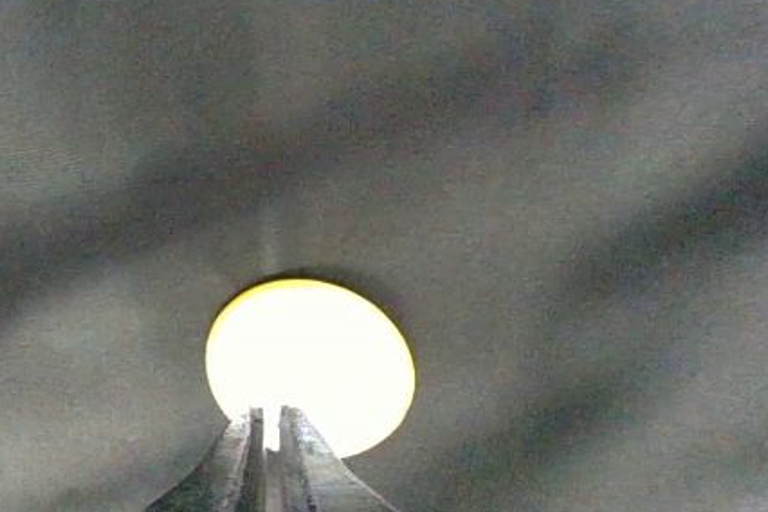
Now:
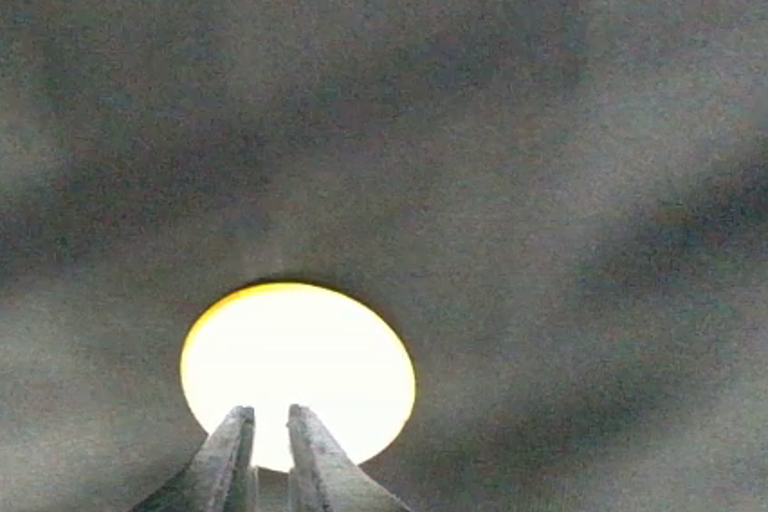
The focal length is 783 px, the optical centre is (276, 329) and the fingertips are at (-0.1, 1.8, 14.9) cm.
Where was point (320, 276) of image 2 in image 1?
[331, 273]
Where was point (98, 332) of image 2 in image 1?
[137, 325]
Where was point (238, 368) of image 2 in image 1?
[256, 361]
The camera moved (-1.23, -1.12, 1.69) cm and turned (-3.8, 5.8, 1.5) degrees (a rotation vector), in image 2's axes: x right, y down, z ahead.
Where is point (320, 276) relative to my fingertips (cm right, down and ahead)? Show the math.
In image 1: (331, 273)
Lens distortion: small
With the camera's turn undone = (331, 273) rotated by (3.8, -5.8, -1.5) degrees = (250, 220)
Parallax in x = 250 − 320 = -70 px
Pixels from centre = 250 − 276 = -26 px
Depth = (focal length × move right − pixels from centre × move ahead) ÷ parallax = (783 × (-1.23) − (-26) × 1.69) ÷ (-70) = (-963.09 − (-43.94)) ÷ (-70) = -919.15 ÷ (-70) = 13.1 cm
Right of the camera = (x − centre x) × depth ÷ focal length = (320 − 276) × 13.1 ÷ 783 = 0.7 cm
Down from the camera = (y − centre y) × depth ÷ focal length = (276 − 329) × 13.1 ÷ 783 = -0.9 cm
From the fingertips = (right, down, depth) − fingertips = (0.7, -0.9, 13.1) − (-0.1, 1.8, 14.9) = (0.8, -2.7, -1.8) cm
Between the fingers? no
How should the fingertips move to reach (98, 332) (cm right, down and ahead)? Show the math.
In image 1: (137, 325)
Lens distortion: small
With the camera's turn undone = (137, 325) rotated by (3.8, -5.8, -1.5) degrees = (52, 277)
Parallax in y = 277 − 332 = -55 px
Pixels from centre = 277 − 329 = -52 px
Depth = (focal length × move down − pixels from centre × move ahead) ÷ parallax = (783 × (-1.12) − (-52) × 1.69) ÷ (-55) = (-876.96 − (-87.88)) ÷ (-55) = -789.08 ÷ (-55) = 14.3 cm
Right of the camera = (x − centre x) × depth ÷ focal length = (98 − 276) × 14.3 ÷ 783 = -3.3 cm
Down from the camera = (y − centre y) × depth ÷ focal length = (332 − 329) × 14.3 ÷ 783 = 0.1 cm
From the fingertips = (right, down, depth) − fingertips = (-3.3, 0.1, 14.3) − (-0.1, 1.8, 14.9) = (-3.2, -1.7, -0.6) cm
Between the fingers? maybe
